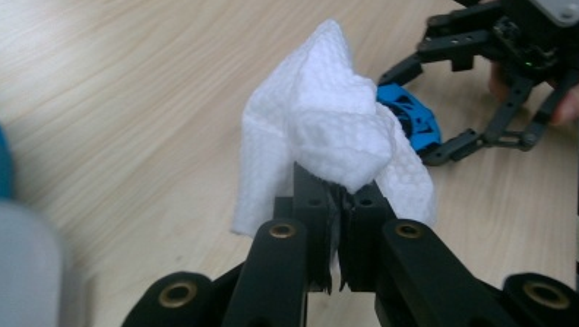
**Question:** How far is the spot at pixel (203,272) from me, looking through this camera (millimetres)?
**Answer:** 178 mm

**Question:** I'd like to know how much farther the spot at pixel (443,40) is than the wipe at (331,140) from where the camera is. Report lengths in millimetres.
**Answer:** 153 mm

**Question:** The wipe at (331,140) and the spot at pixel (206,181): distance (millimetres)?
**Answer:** 135 mm

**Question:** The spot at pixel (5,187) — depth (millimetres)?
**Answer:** 163 mm

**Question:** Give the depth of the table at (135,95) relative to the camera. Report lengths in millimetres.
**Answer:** 227 mm

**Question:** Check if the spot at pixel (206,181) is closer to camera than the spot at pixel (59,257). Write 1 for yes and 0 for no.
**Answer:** 0

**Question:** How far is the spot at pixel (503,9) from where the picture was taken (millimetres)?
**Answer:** 219 mm

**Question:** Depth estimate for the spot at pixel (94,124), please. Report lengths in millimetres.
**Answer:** 210 mm

